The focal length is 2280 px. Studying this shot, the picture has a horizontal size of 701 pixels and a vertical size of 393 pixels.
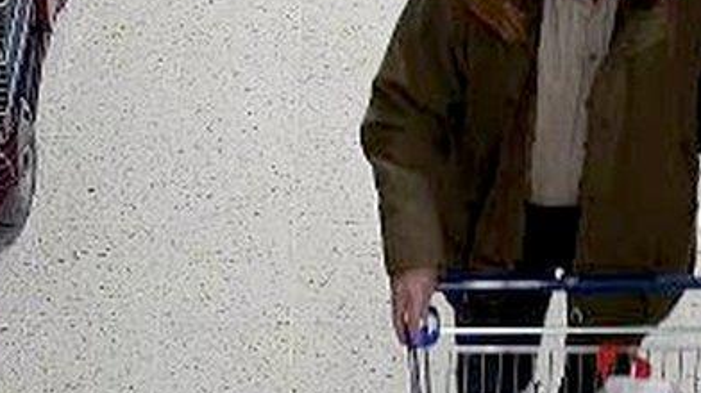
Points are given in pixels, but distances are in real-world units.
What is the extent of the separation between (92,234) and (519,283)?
185 centimetres

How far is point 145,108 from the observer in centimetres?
553

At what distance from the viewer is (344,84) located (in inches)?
220

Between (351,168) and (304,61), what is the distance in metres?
0.41

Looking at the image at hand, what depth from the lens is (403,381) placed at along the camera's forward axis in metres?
4.85

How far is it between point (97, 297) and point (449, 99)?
5.58ft

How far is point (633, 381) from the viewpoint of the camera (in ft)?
11.5

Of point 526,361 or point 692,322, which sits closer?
point 526,361

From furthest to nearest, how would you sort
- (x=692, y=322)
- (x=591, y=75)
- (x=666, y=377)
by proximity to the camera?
(x=692, y=322)
(x=666, y=377)
(x=591, y=75)

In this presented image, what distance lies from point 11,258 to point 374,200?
2.72ft

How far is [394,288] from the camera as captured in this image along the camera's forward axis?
3642mm

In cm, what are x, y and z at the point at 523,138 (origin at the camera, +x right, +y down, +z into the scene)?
(27, -9, 358)

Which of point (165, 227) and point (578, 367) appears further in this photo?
point (165, 227)

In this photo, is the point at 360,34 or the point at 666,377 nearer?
the point at 666,377

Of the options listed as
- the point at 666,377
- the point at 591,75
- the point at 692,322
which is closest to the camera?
the point at 591,75

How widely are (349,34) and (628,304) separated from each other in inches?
76.9

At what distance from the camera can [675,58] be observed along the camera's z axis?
3.46m

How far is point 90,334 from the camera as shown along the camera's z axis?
4.99 metres

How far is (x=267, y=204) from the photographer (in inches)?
208

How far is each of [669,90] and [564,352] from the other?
58 cm

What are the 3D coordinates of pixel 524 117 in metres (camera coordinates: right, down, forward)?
(0.27, -0.12, 3.55)

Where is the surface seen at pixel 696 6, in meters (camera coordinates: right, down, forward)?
(0.52, -0.29, 3.43)

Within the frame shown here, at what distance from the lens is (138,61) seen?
18.5ft
